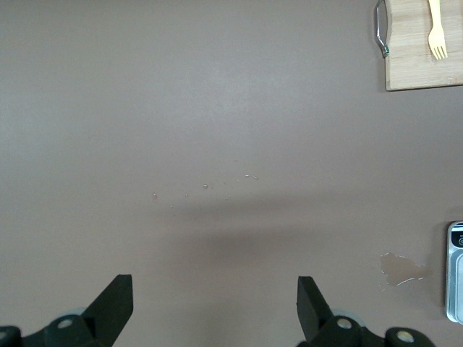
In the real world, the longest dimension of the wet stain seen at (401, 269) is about 0.086 m.
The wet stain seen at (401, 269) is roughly 0.060 m across.
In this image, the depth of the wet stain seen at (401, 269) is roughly 0.557 m.
